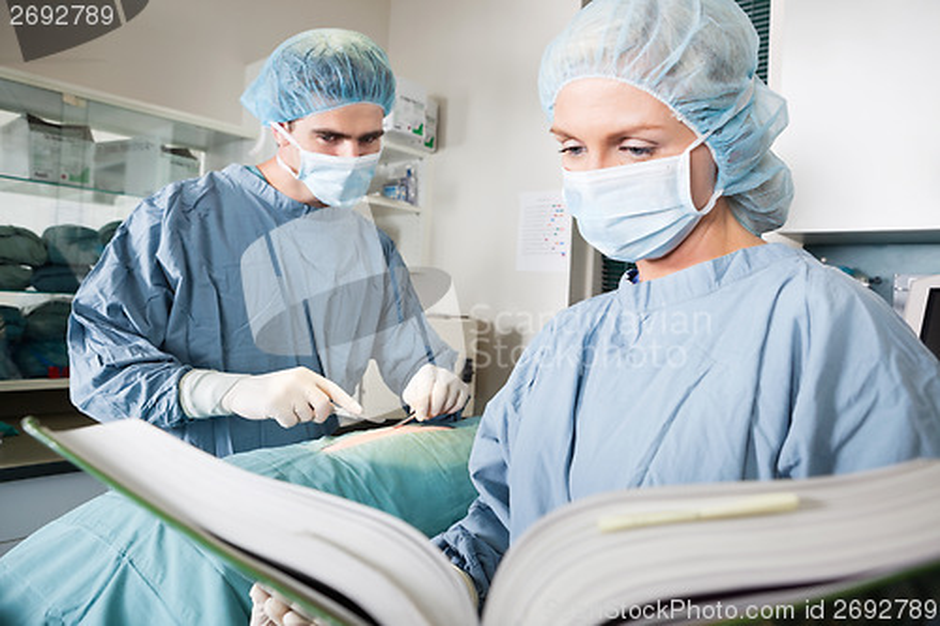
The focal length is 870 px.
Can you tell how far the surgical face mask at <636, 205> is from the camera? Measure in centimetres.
94.0 cm.
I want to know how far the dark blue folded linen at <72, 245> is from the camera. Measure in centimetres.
185.0 cm.
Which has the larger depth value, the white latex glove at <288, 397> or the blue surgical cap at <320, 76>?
The blue surgical cap.
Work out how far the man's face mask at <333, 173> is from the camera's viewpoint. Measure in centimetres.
143.8 cm.
